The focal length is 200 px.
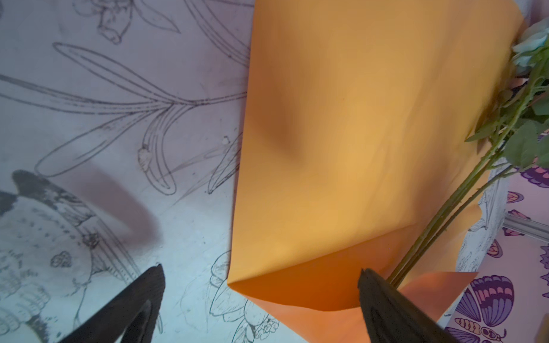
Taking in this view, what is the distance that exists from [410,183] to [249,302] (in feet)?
0.71

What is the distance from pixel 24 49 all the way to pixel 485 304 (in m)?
1.04

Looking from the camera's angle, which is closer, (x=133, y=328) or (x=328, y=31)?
(x=133, y=328)

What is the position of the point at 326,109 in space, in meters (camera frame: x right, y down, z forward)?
(0.036, -0.042, 0.144)

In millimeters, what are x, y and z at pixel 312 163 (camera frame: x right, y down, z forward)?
(27, -6, 151)

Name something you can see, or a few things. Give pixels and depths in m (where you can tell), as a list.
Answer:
- stems [445, 212]
- orange paper [356, 146]: 0.172 m

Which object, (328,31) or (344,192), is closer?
(328,31)

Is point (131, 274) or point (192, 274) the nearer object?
point (131, 274)

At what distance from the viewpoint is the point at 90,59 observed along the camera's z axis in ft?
0.23

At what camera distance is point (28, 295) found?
0.08 meters

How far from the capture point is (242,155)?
11.8 centimetres

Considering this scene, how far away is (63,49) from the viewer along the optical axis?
0.07 m

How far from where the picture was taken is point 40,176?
7.2 cm

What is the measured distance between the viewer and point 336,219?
186mm

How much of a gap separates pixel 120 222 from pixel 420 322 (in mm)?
124

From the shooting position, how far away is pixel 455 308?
2.148 feet

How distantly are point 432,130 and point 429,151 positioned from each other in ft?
0.08

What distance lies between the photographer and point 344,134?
0.527 feet
